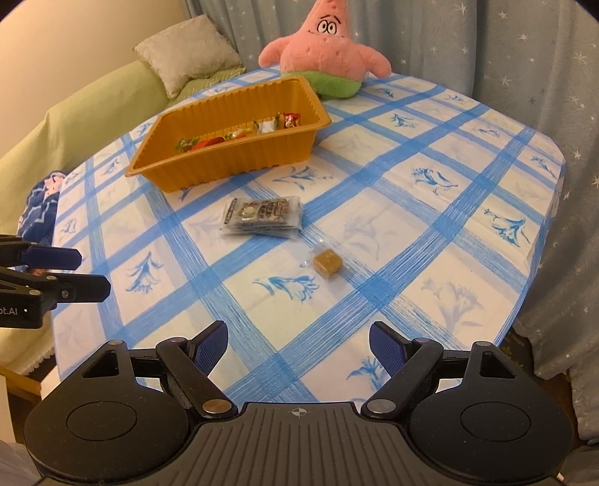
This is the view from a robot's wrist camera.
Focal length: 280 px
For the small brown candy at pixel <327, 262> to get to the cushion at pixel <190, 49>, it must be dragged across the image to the left.
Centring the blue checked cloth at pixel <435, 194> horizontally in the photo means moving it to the left.
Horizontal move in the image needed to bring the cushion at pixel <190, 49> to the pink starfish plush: right.
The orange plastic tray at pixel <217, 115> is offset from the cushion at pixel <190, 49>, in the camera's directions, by 37.9cm to the right, 75.3cm down and 55.7cm back.
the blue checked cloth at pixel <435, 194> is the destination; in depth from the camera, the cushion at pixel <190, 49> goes closer
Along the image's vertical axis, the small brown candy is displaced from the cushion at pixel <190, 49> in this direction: down.
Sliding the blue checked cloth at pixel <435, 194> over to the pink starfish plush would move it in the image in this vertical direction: up.
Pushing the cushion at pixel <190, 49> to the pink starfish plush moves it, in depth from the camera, closer
